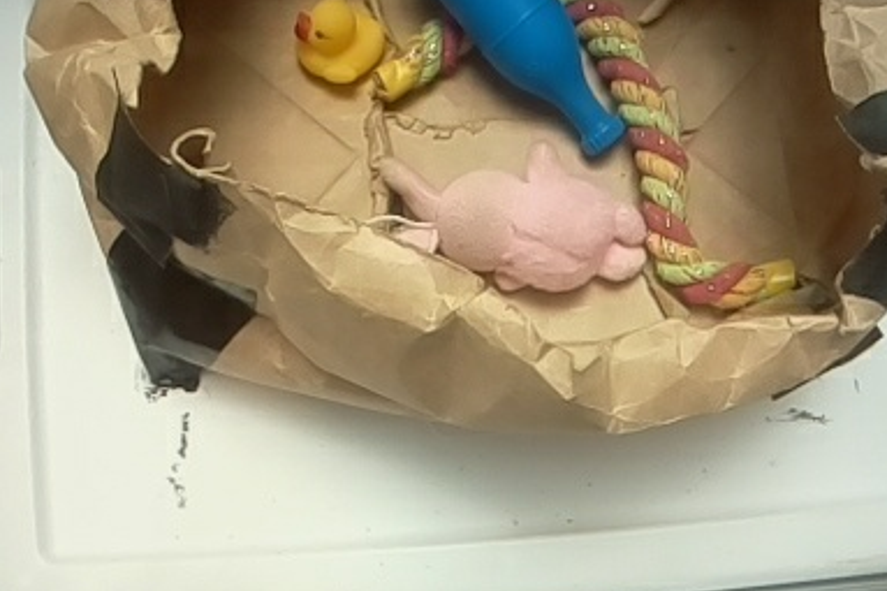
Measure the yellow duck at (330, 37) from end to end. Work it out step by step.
True size ≈ 3.6 cm
Opposite edges: (298, 16), (373, 66)
Apparent size = √((373 − 298)² + (66 − 16)²) = 90 px
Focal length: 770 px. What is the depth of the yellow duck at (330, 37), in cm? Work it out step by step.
Depth = focal length × true size ÷ apparent size = 770 × 3.6 ÷ 90 = 30.8 cm
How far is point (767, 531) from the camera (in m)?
0.285
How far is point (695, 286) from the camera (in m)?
0.277
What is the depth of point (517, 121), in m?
0.302
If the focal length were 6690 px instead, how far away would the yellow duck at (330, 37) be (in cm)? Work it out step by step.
Depth = focal length × true size ÷ apparent size = 6690 × 3.6 ÷ 90 = 267.6 cm
